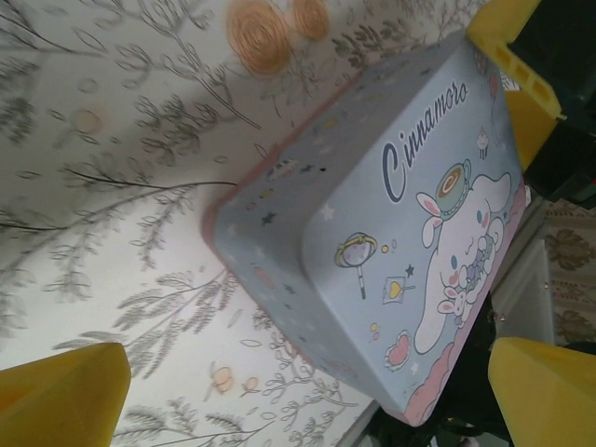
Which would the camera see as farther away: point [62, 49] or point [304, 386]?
point [304, 386]
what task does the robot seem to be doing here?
handling a box on a table
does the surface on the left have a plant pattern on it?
Yes, it has branches and leaves printed on it.
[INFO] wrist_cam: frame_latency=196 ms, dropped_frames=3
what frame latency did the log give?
196 ms
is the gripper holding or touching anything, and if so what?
The yellow-tipped gripper at the top right seems to be touching the light blue Cinnamoroll-style box.
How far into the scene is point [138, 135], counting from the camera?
15.1 cm
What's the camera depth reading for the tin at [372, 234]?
13.6 cm
